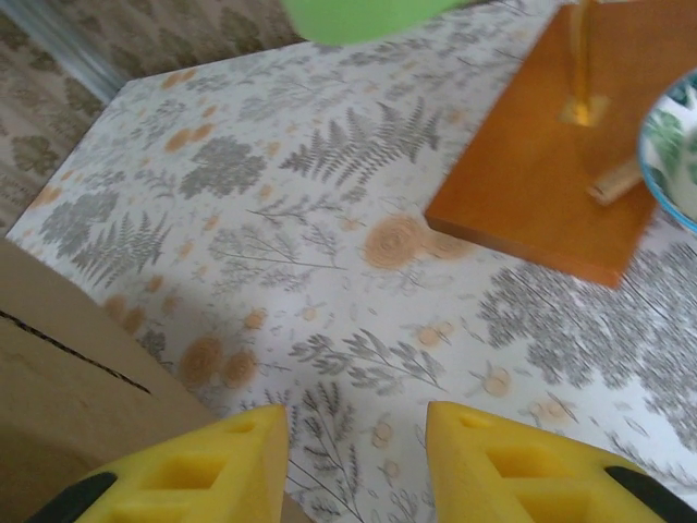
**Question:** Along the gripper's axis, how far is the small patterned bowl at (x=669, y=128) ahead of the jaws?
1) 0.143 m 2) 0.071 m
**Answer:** 1

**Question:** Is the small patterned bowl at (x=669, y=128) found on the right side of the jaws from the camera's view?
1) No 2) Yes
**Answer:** 2

